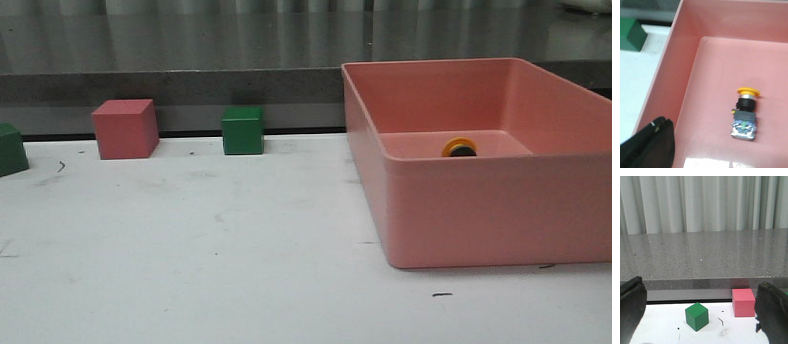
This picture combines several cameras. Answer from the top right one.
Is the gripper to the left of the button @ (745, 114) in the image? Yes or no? Yes.
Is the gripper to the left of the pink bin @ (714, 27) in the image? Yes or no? No.
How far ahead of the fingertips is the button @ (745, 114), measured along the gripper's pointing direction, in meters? Roughly 0.171 m.
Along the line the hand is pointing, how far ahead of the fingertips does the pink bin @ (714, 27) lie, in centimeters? Roughly 30.0 cm.
